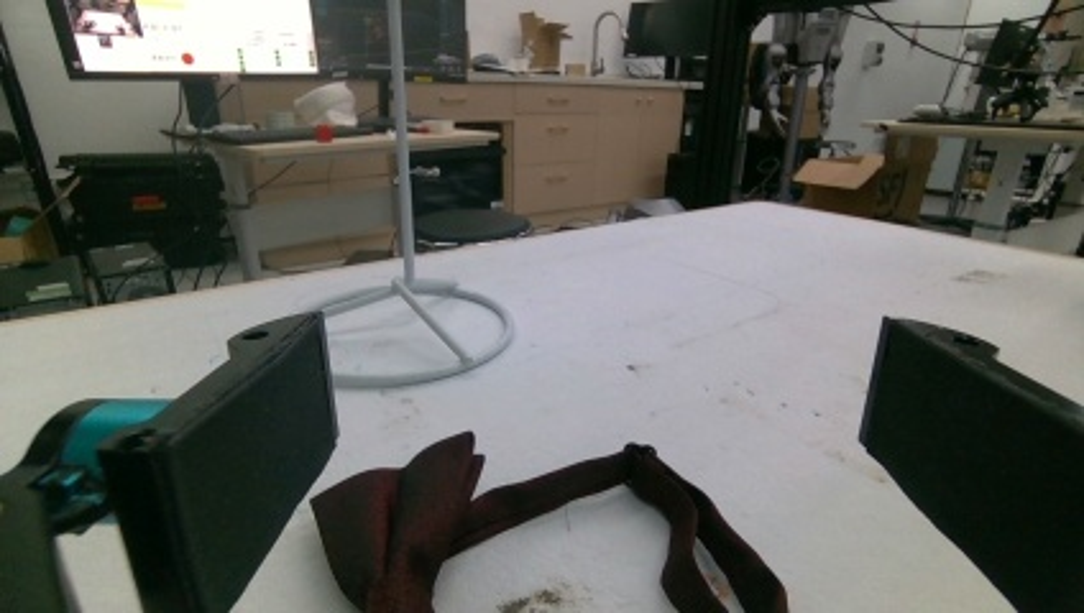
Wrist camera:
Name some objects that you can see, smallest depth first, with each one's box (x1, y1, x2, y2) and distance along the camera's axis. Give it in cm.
computer monitor: [46, 0, 317, 79]; 131.3 cm
black stool: [414, 209, 532, 250]; 137.5 cm
computer keyboard: [205, 125, 376, 146]; 156.8 cm
computer monitor: [312, 0, 468, 82]; 178.6 cm
cardboard box: [0, 207, 59, 266]; 200.0 cm
computer monitor: [977, 20, 1035, 87]; 215.6 cm
cardboard box: [795, 135, 938, 225]; 235.6 cm
wooden drawer cabinet: [407, 84, 514, 123]; 295.0 cm
wooden drawer cabinet: [514, 84, 598, 115]; 312.8 cm
wooden drawer cabinet: [514, 115, 596, 166]; 324.4 cm
cardboard box: [519, 13, 570, 72]; 334.1 cm
wooden drawer cabinet: [514, 161, 593, 215]; 341.8 cm
wooden drawer cabinet: [596, 89, 683, 204]; 357.0 cm

